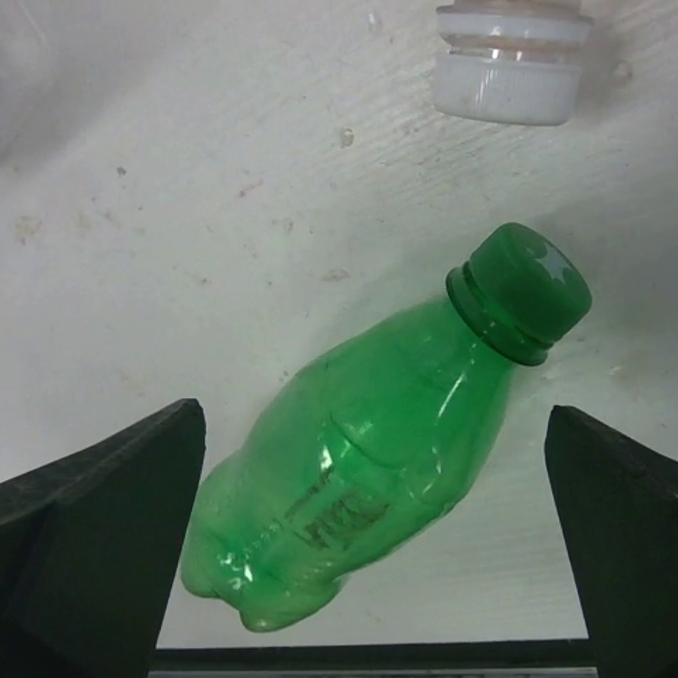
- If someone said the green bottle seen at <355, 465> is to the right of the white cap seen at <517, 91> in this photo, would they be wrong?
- Yes
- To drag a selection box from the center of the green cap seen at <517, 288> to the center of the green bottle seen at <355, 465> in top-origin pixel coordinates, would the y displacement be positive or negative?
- Positive
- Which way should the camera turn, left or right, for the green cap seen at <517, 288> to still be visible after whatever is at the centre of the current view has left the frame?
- Right
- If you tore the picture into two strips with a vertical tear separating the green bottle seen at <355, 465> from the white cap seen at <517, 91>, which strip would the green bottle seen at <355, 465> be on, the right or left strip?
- Left
